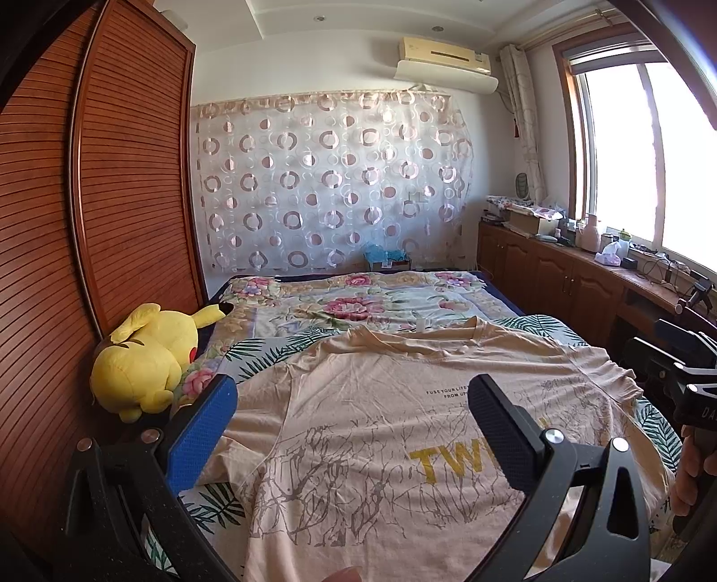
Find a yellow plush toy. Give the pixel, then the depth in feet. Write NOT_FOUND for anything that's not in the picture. (x=148, y=363), 1.6ft
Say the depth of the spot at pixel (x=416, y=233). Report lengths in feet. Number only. 6.9
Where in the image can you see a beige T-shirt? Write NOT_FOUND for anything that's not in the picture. (x=386, y=403)
